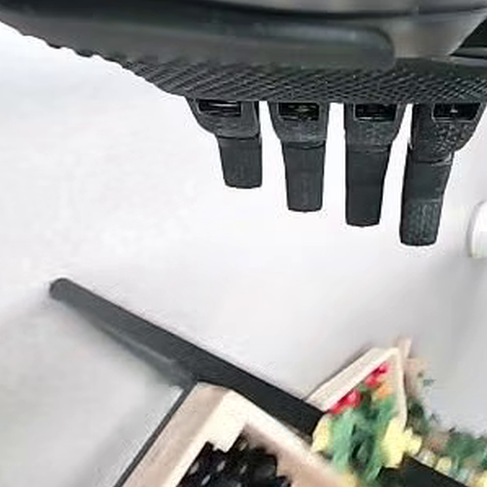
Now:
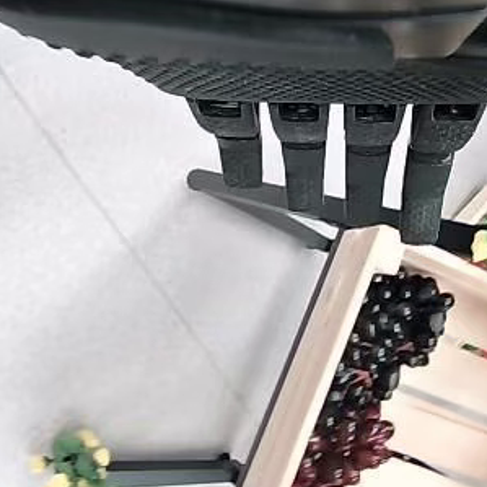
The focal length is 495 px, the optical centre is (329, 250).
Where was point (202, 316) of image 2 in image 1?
[14, 443]
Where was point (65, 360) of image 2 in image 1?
out of view
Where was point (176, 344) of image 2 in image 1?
out of view
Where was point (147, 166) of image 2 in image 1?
[8, 265]
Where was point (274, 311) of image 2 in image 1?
[105, 449]
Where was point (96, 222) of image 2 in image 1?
out of view
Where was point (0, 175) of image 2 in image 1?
out of view
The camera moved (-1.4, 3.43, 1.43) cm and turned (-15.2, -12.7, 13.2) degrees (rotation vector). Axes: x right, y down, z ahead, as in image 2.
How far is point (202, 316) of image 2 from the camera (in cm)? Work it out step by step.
In image 1: (14, 443)
Lens distortion: small
Without the rotation = (14, 443) rotated by (15.2, 12.7, -13.2) degrees = (195, 336)
Shift in y = 336 - 316 = 20 px
Pixels from centre = 336 - 250 = 86 px
Depth = (focal length · move down - pixels from centre · move ahead) / shift = (495 · 3.43 - 86 · 1.43) / 20 = (1697.85 - 122.98) / 20 = 1574.87 / 20 = 78.7 cm
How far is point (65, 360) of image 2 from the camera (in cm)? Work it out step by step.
In image 1: out of view, so can't triangulate
Depth by eye ≈ 63.9 cm
